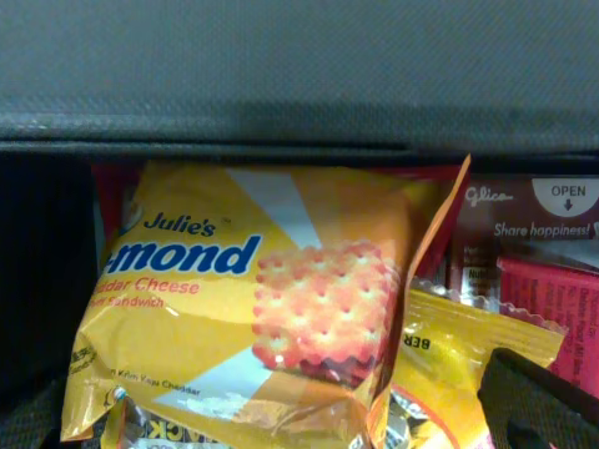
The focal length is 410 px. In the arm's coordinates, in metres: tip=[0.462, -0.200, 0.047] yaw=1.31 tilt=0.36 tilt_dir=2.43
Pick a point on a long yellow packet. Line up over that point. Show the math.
Long yellow packet: pixel (453, 332)
Spot straight below the gripper: (289, 368)
Error right in the image ≈ 0.037 m
Error up in the image ≈ 0.010 m
Image right, in the arm's axes = (cos(yaw), sin(yaw)) = (cos(1.31), sin(1.31)) = (0.258, 0.966)
Image up, in the arm's axes = (-sin(yaw), cos(yaw)) = (-0.966, 0.258)
Move = error right × image right + error up × image up = 0.037 × (0.258, 0.966) + 0.010 × (-0.966, 0.258) = (0.000, 0.038) m
New position = tip + move = (0.462, -0.200) + (0.000, 0.038) = (0.462, -0.162) m
Distance to move = √(0.000² + 0.038²) = 0.038 m
Lined up to begin with (within 0.02 m)? 0.038 ≥ 0.02, so no
